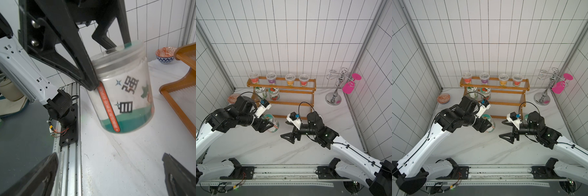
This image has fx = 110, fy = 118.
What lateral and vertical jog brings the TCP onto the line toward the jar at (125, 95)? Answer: Right by 13 millimetres and up by 46 millimetres.
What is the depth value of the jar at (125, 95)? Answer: 98 millimetres.
